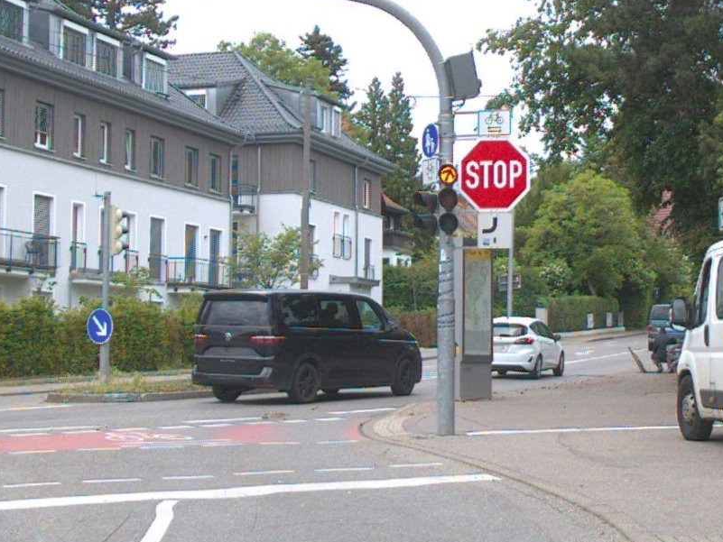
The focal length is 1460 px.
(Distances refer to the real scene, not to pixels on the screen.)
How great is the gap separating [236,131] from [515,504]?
52.5m

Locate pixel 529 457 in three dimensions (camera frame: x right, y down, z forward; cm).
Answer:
(165, 175, 1426)

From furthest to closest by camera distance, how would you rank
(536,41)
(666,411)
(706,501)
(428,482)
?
(536,41), (666,411), (428,482), (706,501)

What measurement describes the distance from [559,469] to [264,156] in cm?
5636

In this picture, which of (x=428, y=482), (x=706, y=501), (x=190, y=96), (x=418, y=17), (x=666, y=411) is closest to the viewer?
(x=706, y=501)

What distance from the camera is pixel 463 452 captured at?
1515 cm

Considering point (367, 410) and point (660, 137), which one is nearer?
point (367, 410)

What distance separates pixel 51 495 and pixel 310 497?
210cm

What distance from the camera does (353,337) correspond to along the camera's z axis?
85.0 ft

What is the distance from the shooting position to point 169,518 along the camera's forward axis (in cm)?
1014

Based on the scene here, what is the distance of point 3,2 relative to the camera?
49.3 metres

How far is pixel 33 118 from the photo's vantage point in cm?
4923

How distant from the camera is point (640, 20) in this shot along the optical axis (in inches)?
1119

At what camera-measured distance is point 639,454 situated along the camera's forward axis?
1433cm

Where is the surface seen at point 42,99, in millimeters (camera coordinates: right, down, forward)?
(-10716, -5524, 50044)

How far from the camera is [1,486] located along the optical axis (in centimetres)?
1231

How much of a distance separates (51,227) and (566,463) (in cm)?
3885

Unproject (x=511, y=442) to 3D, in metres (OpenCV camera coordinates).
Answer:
(1.64, 1.80, 15.93)

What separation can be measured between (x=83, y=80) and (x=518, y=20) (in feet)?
86.0

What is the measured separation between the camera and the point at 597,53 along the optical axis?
86.0 feet

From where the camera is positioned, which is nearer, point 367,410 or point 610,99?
point 367,410

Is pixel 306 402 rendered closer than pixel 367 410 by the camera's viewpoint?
No

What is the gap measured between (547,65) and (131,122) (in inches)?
1129
